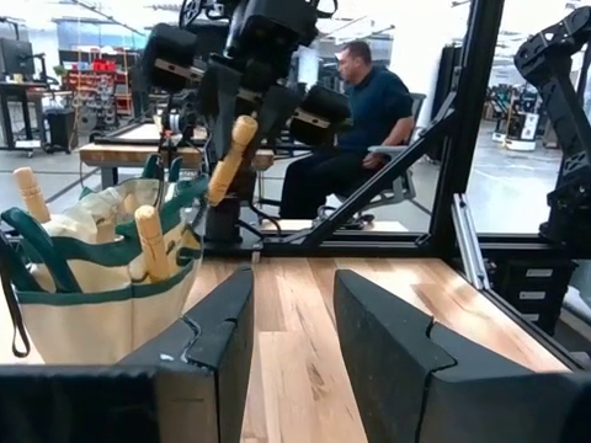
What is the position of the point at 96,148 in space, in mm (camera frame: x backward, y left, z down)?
(-1524, 791, -291)

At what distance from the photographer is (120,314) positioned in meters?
0.284

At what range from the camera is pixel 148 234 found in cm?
28.1

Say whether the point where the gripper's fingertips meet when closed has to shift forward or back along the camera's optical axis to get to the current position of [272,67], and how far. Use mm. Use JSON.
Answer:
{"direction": "forward", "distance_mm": 255}

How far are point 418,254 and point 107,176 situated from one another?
1354mm

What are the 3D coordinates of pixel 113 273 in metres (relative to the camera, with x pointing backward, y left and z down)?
(-0.285, 0.135, 0.039)

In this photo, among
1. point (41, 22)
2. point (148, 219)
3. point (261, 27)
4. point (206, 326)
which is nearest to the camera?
point (206, 326)

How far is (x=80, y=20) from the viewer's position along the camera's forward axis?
4273 mm

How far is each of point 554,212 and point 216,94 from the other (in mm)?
640

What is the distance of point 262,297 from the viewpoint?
0.520 metres

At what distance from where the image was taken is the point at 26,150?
4.726 meters

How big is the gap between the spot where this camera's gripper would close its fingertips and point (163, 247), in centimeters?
21.3

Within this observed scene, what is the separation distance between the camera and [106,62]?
171.30 inches

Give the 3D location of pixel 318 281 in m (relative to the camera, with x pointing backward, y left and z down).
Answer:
(-0.574, -0.031, 0.085)

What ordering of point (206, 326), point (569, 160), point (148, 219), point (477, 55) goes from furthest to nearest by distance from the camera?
point (569, 160), point (477, 55), point (148, 219), point (206, 326)

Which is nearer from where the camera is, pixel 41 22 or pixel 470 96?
pixel 470 96

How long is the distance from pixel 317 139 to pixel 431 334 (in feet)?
1.171

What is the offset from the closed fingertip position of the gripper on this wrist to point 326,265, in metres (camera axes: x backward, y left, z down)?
(-0.516, -0.046, 0.048)

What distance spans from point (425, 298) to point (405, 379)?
50.7 cm

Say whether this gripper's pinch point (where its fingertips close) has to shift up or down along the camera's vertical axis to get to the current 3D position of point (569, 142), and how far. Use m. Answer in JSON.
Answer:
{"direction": "up", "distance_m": 0.148}

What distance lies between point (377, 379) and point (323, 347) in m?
0.364

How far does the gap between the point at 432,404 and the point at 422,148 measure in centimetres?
60.2

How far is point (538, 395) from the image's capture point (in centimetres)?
4.2

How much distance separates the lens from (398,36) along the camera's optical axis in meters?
4.252

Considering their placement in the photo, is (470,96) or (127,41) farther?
(127,41)

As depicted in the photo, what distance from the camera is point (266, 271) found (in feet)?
1.940

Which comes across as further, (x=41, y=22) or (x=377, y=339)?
(x=41, y=22)
